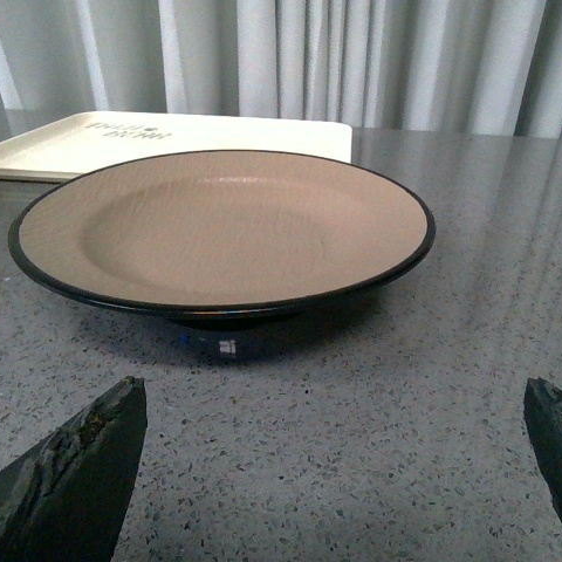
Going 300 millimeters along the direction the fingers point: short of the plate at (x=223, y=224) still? No.
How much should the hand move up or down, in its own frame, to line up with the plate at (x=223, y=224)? Down by 50 millimeters.
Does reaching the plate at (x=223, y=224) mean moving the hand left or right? Left!
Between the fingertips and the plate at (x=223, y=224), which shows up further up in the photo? The plate at (x=223, y=224).
